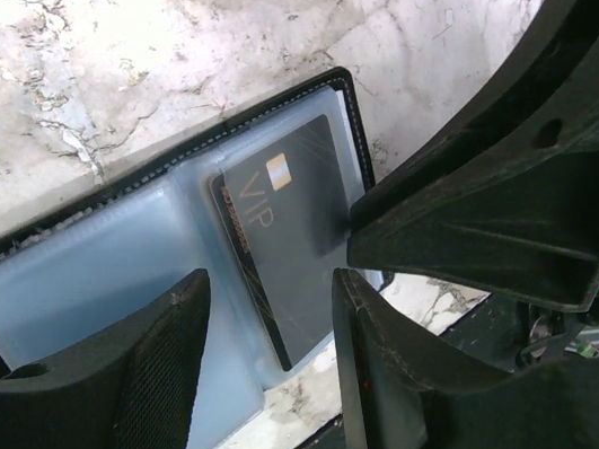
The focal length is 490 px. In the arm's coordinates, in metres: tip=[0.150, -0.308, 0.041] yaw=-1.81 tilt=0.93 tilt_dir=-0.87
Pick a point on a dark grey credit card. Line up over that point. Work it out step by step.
Dark grey credit card: pixel (278, 192)
Where the gripper would land: (231, 264)
Error right in the image ≈ 0.018 m
Error up in the image ≈ 0.023 m
Image right, in the arm's axes = (cos(yaw), sin(yaw)) = (cos(-1.81), sin(-1.81)) = (-0.237, -0.972)
Image up, in the arm's axes = (-sin(yaw), cos(yaw)) = (0.972, -0.237)
Move = error right * image right + error up * image up = 0.018 * (-0.237, -0.972) + 0.023 * (0.972, -0.237) = (0.018, -0.023) m
Target = tip + move = (0.150, -0.308) + (0.018, -0.023) = (0.168, -0.331) m
Distance to move = sqrt(0.018^2 + (-0.023)^2) = 0.029 m
Lined up to begin with (within 0.02 m)? 0.029 >= 0.02, so no
